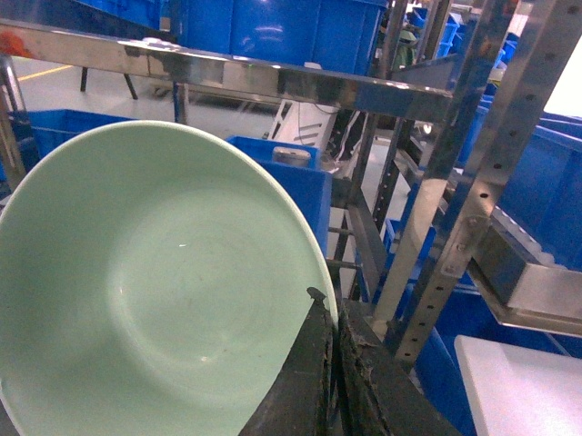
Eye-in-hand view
How far back from the lens is the pale green bowl near (155,282)?
15.4 centimetres
Which one is closer up, the point at (276,253) or the point at (362,152)?
the point at (276,253)
What's the depth of the point at (363,252) in this frame?
93.3 centimetres
